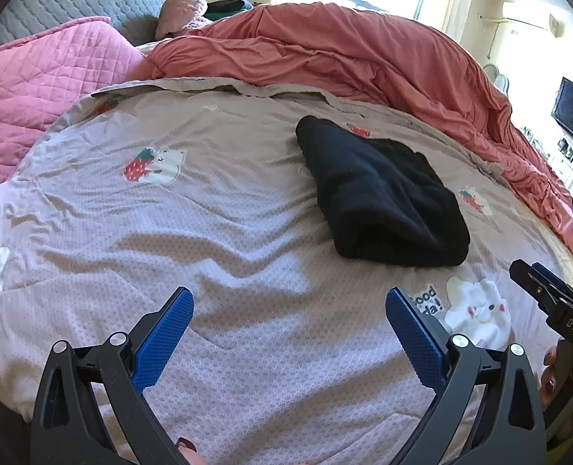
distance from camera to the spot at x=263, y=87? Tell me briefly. It's 523 mm away.
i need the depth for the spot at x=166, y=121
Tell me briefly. It's 360 mm away.
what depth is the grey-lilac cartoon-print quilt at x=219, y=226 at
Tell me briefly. It's about 223 mm away.
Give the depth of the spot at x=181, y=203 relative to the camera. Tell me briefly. Maybe 240 mm.
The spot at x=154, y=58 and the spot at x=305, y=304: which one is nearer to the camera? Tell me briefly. The spot at x=305, y=304, it seems.
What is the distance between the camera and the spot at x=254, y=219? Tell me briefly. About 238 mm.
